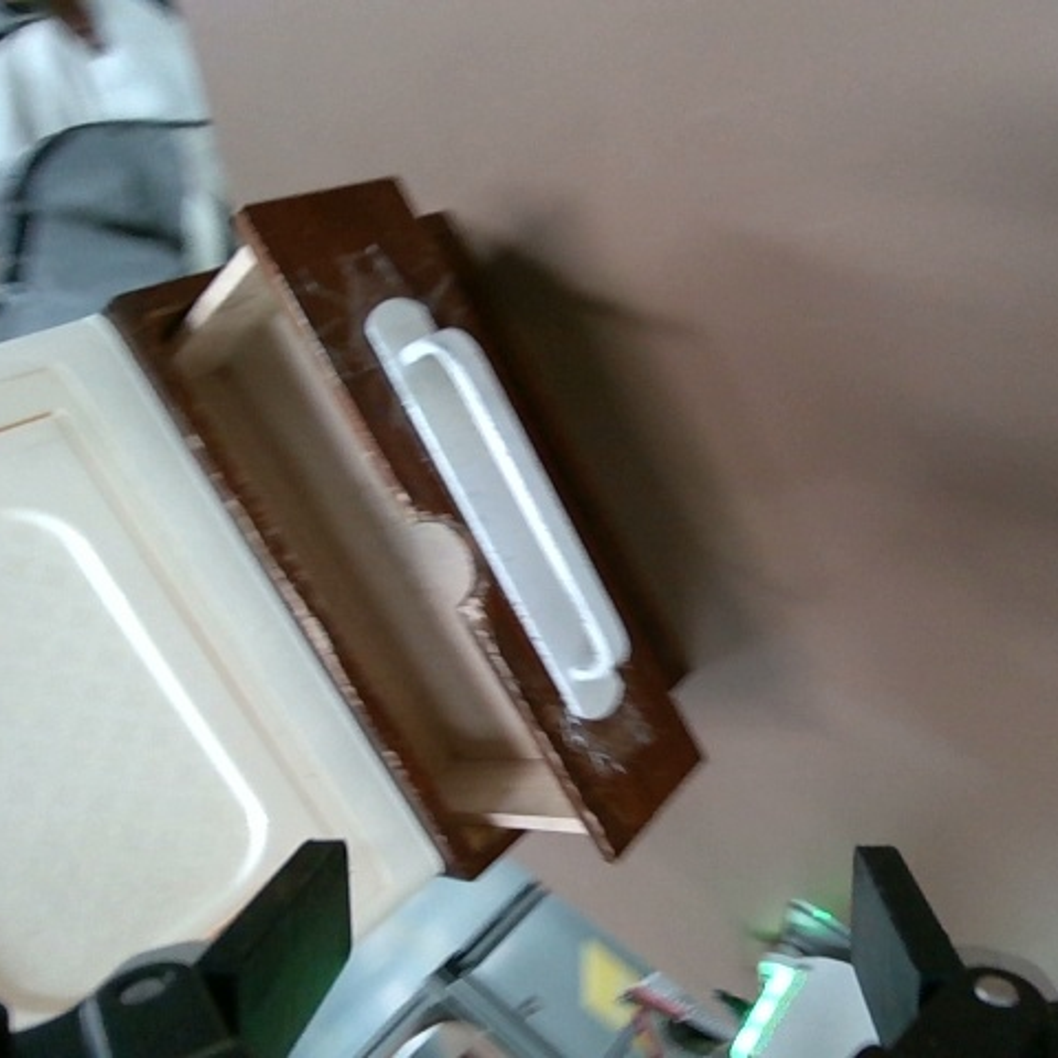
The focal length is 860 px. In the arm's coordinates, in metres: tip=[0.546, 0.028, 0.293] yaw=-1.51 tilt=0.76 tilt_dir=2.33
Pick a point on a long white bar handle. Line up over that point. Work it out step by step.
Long white bar handle: at (508, 519)
Going straight down, the gripper lands at: (1034, 333)
Error right in the picture ≈ -0.168 m
Error up in the picture ≈ -0.077 m
Picture right, in the arm's axes = (cos(yaw), sin(yaw)) = (cos(-1.51), sin(-1.51)) = (0.061, -0.998)
Picture up, in the arm's axes = (-sin(yaw), cos(yaw)) = (0.998, 0.061)
Move = error right × picture right + error up × picture up = -0.168 × (0.061, -0.998) + (-0.077) × (0.998, 0.061) = (-0.087, 0.163) m
Target = tip + move = (0.546, 0.028) + (-0.087, 0.163) = (0.459, 0.191) m
Distance to move = √((-0.087)² + 0.163²) = 0.185 m
Lined up to begin with (within 0.02 m)? 0.185 ≥ 0.02, so no
